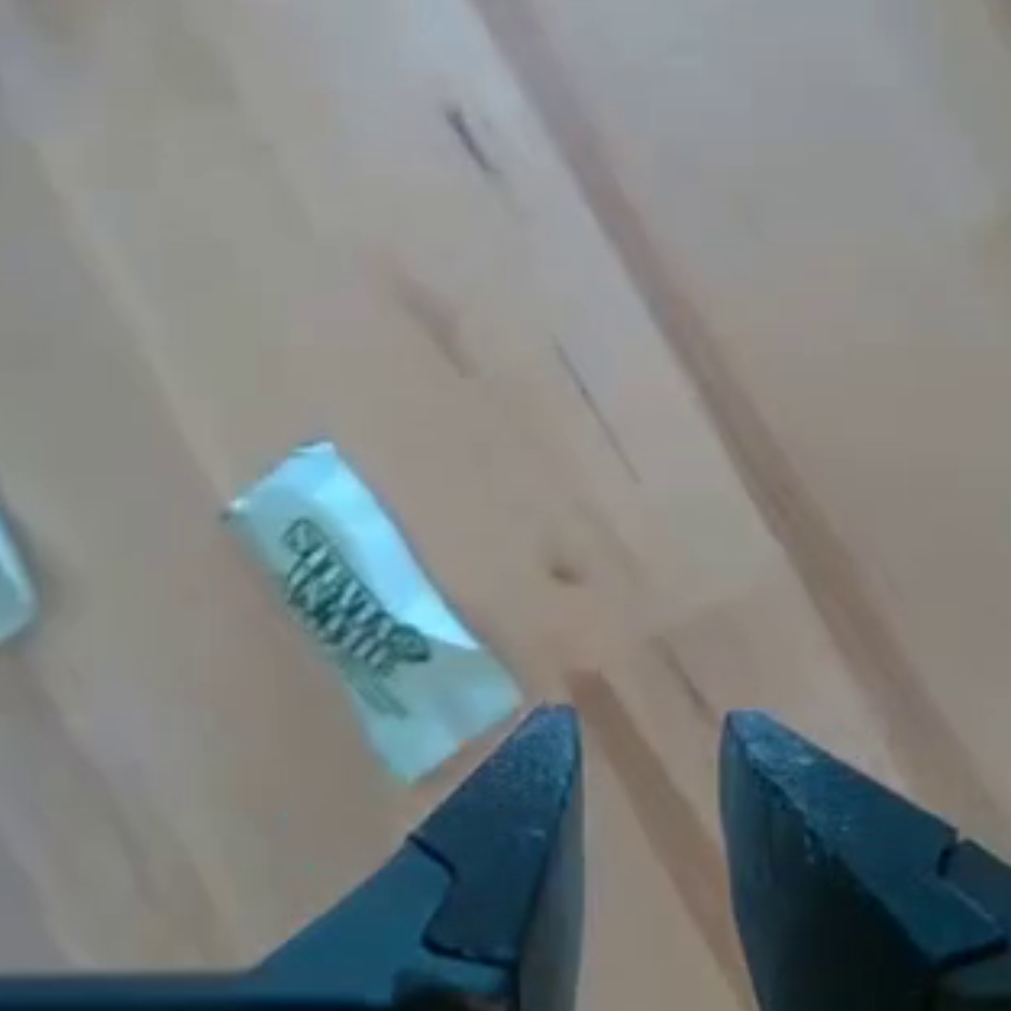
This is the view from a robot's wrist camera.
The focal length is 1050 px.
Prompt: What's the physical length of the single sachet?
A: 3.5 inches
B: 5.3 inches
C: 2.4 inches
Response: C: 2.4 inches

Prompt: How much distance separates the camera from the single sachet?
A: 18.4 inches
B: 11.7 inches
C: 7.4 inches
Response: C: 7.4 inches

